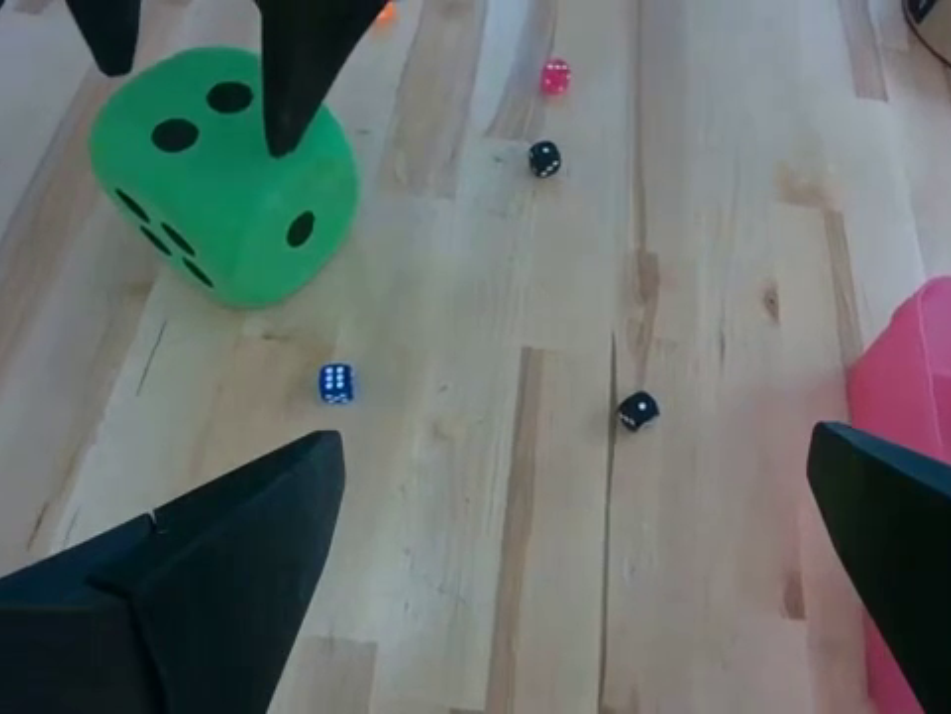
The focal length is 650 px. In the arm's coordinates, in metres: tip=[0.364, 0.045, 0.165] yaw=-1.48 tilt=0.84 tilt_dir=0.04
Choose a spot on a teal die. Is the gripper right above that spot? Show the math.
Teal die: at (242, 215)
Going straight down, the gripper lands at: (531, 596)
Offset right in the image ≈ -0.115 m
Offset up in the image ≈ 0.126 m
Image right, in the arm's axes = (cos(yaw), sin(yaw)) = (cos(-1.48), sin(-1.48)) = (0.091, -0.996)
Image up, in the arm's axes = (-sin(yaw), cos(yaw)) = (0.996, 0.091)
Move = offset right · image right + offset up · image up = -0.115 · (0.091, -0.996) + 0.126 · (0.996, 0.091) = (0.115, 0.126) m
Target = tip + move = (0.364, 0.045) + (0.115, 0.126) = (0.479, 0.171) m
Distance to move = √(0.115² + 0.126²) = 0.171 m
Lined up (within 0.02 m)? 0.171 ≥ 0.02, so no
